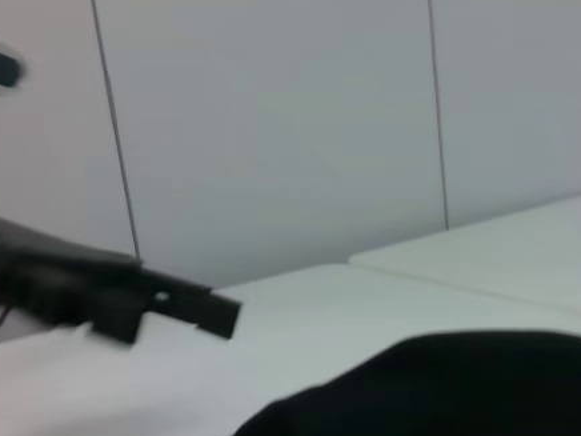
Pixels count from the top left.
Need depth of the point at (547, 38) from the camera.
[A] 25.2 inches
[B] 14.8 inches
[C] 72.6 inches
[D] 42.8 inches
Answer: D
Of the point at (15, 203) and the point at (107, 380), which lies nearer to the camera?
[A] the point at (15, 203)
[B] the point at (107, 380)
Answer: B
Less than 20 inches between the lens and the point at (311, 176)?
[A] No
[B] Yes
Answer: A
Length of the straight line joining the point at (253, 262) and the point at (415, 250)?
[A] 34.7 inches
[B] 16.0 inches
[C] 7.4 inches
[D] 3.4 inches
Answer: C
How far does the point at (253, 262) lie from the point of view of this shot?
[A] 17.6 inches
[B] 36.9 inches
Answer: B
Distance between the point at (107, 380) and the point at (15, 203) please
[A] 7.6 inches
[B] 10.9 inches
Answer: B
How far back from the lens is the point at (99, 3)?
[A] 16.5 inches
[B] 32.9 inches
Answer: B
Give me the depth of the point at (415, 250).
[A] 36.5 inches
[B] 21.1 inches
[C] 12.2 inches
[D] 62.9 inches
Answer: A
